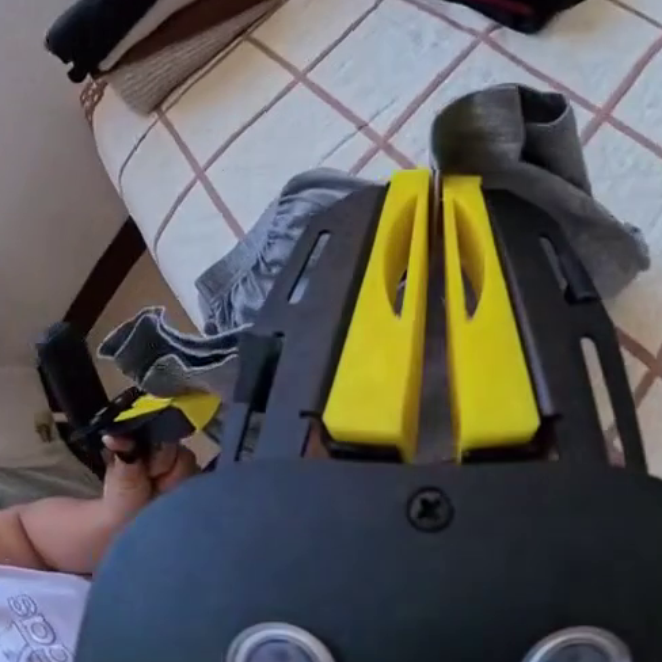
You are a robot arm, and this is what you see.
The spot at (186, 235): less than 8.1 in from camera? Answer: no
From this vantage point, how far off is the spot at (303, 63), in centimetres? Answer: It's about 44.7 cm away.
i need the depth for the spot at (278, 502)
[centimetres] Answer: The camera is 5.8 cm from the spot at (278, 502).
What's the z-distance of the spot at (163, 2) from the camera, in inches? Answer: I'd estimate 16.3 in.
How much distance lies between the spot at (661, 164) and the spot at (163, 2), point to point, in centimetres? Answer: Just about 70.6 cm.
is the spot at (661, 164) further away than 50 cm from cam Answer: no
